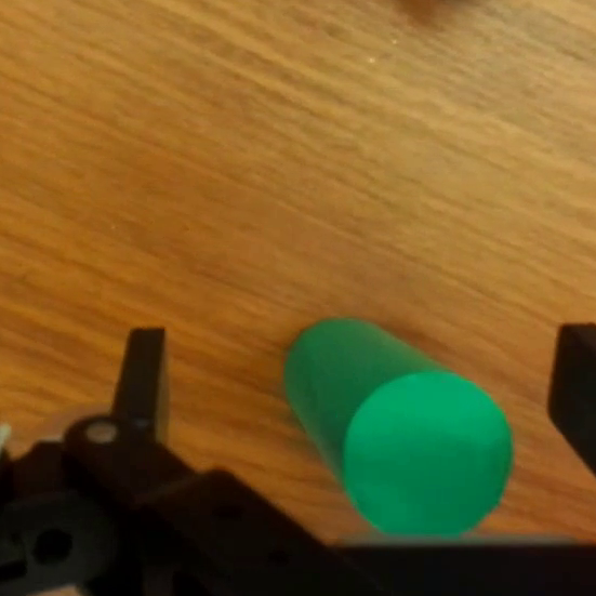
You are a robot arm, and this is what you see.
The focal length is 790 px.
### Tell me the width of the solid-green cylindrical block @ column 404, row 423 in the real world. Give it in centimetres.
3 cm

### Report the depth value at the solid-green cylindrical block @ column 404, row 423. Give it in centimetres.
14 cm

